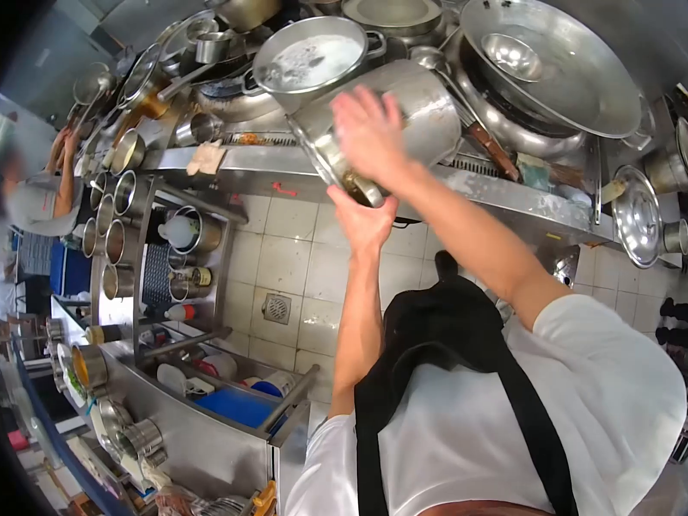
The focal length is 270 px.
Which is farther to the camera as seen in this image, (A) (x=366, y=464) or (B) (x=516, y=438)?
(A) (x=366, y=464)

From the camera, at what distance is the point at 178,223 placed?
1082 mm

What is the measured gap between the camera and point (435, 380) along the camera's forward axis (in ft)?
0.889

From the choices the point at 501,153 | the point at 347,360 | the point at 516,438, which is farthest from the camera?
the point at 501,153

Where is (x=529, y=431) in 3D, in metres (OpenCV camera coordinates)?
(0.127, 0.125, 0.124)

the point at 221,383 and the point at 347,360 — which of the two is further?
the point at 221,383

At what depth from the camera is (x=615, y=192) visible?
446 mm

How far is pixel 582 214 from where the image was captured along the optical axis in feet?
1.707

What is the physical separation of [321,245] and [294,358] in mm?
679

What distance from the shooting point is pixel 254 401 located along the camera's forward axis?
0.900m

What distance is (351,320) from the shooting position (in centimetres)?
41.6

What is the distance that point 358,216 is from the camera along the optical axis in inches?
15.70

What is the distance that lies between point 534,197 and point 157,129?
1370mm

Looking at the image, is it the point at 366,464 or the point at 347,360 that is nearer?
the point at 366,464

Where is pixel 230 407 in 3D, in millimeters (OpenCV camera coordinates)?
(-434, 549, 809)

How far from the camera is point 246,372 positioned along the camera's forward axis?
1.281 meters

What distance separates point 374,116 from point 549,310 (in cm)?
34.6

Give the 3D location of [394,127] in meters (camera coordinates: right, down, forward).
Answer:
(0.071, -0.192, 0.355)

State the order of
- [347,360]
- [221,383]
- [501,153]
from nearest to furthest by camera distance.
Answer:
[347,360] < [501,153] < [221,383]

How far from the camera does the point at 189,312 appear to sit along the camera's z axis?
4.213ft

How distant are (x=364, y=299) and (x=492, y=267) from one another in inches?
7.97

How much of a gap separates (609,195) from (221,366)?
183.6 cm

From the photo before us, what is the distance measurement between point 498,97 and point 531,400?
0.711 m
